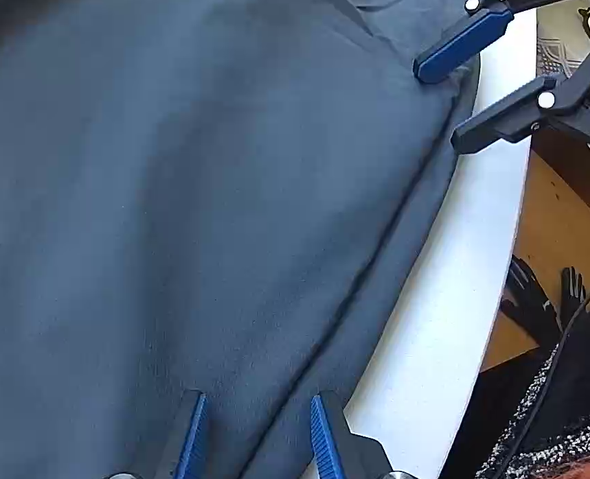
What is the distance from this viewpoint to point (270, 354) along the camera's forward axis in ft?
0.46

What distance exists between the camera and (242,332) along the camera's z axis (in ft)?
0.46

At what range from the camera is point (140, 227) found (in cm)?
14.0

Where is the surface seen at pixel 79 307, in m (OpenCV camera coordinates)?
(-0.071, 0.021, 0.125)

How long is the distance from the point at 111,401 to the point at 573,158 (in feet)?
3.91

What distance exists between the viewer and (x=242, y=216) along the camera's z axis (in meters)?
0.16

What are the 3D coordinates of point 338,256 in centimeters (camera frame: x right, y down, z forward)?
(1.7, 0.7, 16.2)

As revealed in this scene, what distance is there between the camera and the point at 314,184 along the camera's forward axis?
0.568 feet

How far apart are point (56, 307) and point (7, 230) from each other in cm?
3.7

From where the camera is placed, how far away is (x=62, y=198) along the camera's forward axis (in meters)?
0.14

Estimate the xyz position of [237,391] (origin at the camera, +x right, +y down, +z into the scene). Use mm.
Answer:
(-19, 50, 132)

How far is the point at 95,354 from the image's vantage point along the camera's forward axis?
123 mm

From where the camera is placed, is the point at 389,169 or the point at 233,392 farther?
the point at 389,169

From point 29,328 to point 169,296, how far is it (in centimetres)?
5.1

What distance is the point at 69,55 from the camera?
0.16 m

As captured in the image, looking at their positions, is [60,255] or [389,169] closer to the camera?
[60,255]

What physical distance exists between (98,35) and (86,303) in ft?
0.44

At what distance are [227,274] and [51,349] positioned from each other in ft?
0.22

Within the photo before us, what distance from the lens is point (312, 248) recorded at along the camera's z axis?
0.16m

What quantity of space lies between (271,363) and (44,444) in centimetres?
8.3
